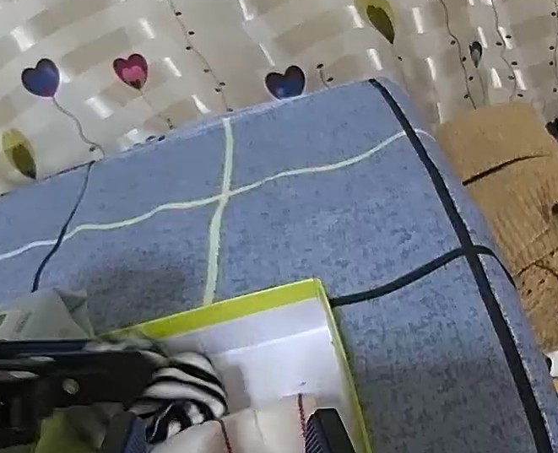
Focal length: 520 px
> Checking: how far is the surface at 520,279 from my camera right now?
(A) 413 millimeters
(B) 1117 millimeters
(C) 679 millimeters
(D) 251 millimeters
(A) 413 millimeters
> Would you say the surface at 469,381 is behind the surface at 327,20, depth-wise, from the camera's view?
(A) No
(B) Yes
(A) No
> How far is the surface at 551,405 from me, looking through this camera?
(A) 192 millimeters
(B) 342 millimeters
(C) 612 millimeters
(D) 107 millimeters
(A) 192 millimeters
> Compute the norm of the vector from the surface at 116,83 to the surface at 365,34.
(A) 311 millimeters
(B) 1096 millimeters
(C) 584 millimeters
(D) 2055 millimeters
(A) 311 millimeters
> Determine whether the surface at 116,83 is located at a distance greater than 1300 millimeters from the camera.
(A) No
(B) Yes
(A) No
